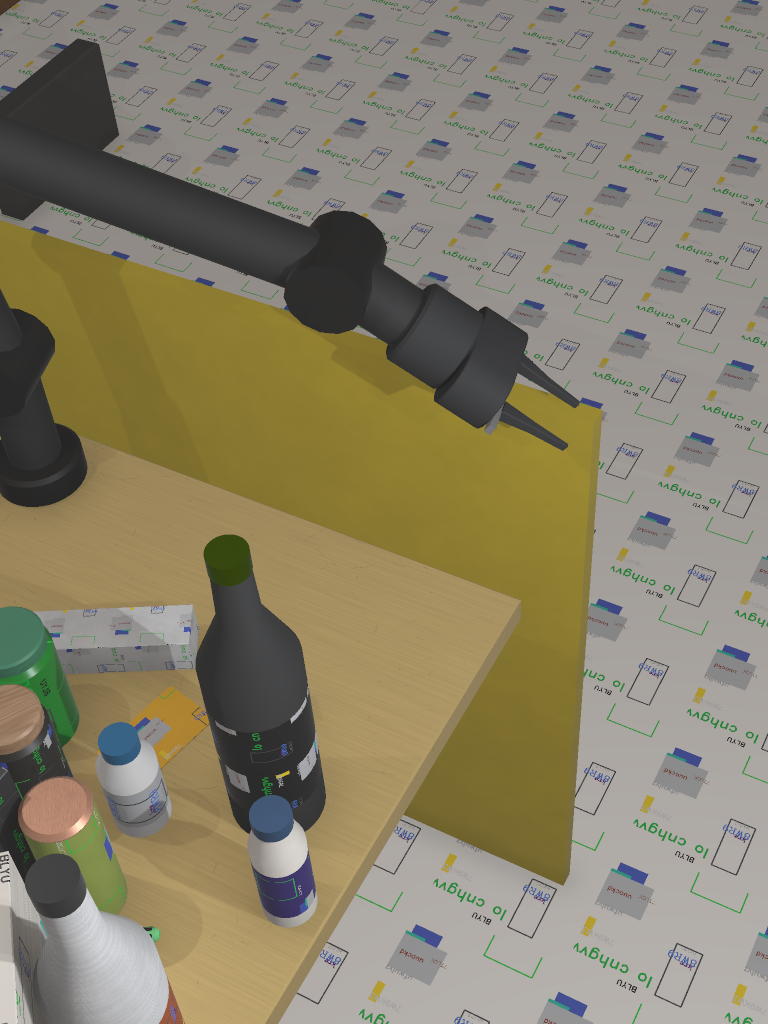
Depth reading at the can at (75, 834) in m?
Answer:
1.01 meters
The bottle at (257, 693) is it farther from camera than the point at (17, 503)?
Answer:
no
I'd like to know which is nearer the camera: the point at (61, 190) or the point at (327, 344).
Answer:
the point at (61, 190)
Find the distance between the point at (635, 727) and the camera. Use m.
Answer:
2.05 meters
Which would the camera see as farther away: the point at (567, 457) or the point at (361, 58)?
Answer:
the point at (361, 58)
